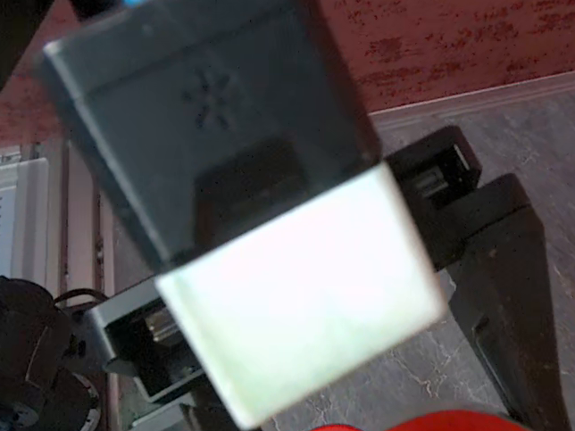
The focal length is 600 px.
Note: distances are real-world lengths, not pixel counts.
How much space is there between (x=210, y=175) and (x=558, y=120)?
65.2cm

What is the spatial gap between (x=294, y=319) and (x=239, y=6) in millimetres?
35

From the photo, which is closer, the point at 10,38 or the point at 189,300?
the point at 189,300

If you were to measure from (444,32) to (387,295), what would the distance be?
0.663 metres

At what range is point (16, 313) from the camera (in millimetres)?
441

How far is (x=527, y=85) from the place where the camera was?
741mm

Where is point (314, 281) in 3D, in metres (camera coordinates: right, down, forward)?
(0.004, 0.008, 0.078)

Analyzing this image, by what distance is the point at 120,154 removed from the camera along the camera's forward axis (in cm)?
7.8

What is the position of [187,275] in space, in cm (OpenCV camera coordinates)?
(-1.1, 0.7, 7.8)

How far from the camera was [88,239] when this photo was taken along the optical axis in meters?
0.659

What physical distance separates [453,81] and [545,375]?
0.642m

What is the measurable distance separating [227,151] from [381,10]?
62.6 centimetres

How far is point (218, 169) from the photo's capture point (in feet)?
0.254

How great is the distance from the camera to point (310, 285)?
0.078 metres

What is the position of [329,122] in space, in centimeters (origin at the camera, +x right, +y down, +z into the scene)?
(0.6, -1.0, 7.7)

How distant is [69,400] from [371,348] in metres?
0.466

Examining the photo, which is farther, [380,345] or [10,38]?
[10,38]

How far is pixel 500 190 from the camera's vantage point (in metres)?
0.141

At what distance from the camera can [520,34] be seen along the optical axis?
0.699m

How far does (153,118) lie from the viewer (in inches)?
3.05

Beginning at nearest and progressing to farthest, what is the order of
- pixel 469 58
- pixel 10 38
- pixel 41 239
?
pixel 10 38 → pixel 41 239 → pixel 469 58

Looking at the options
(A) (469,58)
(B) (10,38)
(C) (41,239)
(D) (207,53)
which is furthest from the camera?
(A) (469,58)
